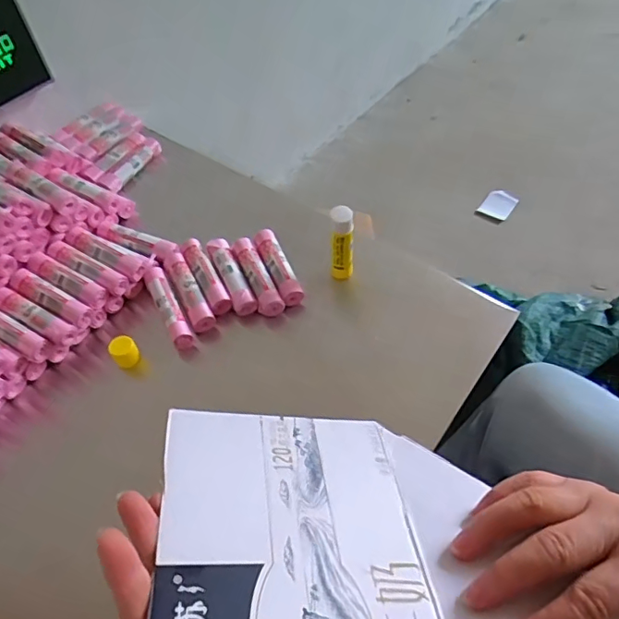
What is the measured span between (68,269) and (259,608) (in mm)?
558

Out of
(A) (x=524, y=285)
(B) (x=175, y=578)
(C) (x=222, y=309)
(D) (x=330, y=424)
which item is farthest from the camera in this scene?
(A) (x=524, y=285)

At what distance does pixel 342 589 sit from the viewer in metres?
0.264

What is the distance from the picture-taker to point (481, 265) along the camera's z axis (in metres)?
1.443

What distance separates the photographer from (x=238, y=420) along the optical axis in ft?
1.122

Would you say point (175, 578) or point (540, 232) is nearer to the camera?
point (175, 578)

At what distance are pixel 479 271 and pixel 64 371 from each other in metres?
1.126

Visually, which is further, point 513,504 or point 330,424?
point 330,424

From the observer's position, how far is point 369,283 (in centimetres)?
70.5

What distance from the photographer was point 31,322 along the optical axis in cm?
63.0

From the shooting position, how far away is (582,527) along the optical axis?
0.864ft

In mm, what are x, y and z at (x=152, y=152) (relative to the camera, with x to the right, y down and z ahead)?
(-265, -265, 875)

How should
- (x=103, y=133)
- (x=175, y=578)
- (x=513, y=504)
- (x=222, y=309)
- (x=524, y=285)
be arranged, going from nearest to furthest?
(x=175, y=578) → (x=513, y=504) → (x=222, y=309) → (x=103, y=133) → (x=524, y=285)

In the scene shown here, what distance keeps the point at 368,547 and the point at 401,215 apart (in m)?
1.696

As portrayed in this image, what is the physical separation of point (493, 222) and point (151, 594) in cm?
146.3

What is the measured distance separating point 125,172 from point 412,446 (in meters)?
0.689

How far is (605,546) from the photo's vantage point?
255 millimetres

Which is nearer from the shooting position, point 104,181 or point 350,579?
point 350,579

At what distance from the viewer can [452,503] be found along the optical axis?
1.048 ft

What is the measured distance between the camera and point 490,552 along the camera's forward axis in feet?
0.915

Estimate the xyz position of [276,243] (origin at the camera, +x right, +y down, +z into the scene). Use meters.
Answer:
(-0.046, -0.092, 0.723)

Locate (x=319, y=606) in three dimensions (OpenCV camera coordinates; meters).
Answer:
(0.005, 0.145, 0.253)

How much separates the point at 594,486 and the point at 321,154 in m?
1.518
